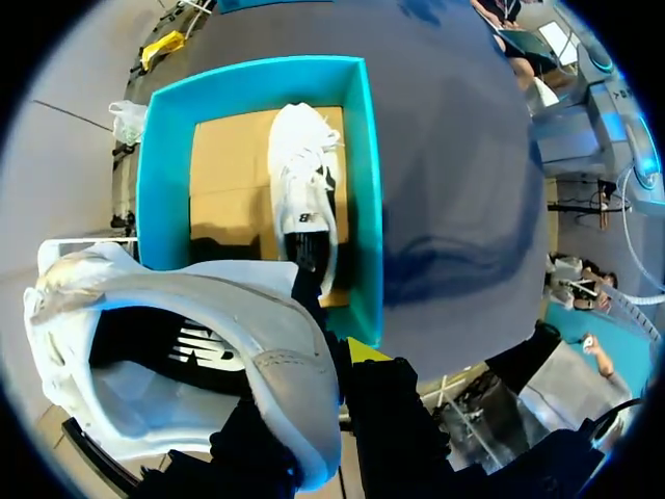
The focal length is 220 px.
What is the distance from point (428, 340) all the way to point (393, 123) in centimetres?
44.9

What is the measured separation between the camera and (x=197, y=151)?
1.023 feet

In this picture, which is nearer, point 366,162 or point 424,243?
point 366,162

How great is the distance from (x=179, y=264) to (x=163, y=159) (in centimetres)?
16.6

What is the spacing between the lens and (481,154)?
0.375 meters

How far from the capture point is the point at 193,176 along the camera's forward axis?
12.50 inches

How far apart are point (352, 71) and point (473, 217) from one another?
1.196ft

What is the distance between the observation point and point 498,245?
1.345 feet

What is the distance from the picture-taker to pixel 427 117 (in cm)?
35.2

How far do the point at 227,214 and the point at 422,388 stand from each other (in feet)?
5.797

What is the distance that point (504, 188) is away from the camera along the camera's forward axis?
0.393m

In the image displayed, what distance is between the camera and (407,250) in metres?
0.384

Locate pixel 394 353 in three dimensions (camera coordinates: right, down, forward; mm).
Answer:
(133, 207, 412)

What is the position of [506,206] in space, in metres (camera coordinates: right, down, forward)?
(0.428, -0.117, 0.399)

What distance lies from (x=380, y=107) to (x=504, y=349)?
0.729 meters

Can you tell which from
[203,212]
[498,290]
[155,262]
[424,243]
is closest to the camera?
[155,262]

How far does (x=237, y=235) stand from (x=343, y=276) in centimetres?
19.2

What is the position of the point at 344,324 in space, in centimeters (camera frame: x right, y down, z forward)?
(2.0, 10.3, 31.1)

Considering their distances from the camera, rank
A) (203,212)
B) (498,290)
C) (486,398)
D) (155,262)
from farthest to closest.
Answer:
(486,398) > (498,290) > (203,212) > (155,262)

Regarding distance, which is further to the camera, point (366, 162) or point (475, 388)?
point (475, 388)

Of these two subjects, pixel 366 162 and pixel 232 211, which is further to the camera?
pixel 232 211

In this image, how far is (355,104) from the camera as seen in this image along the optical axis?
0.244m

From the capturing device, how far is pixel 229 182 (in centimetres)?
32.8
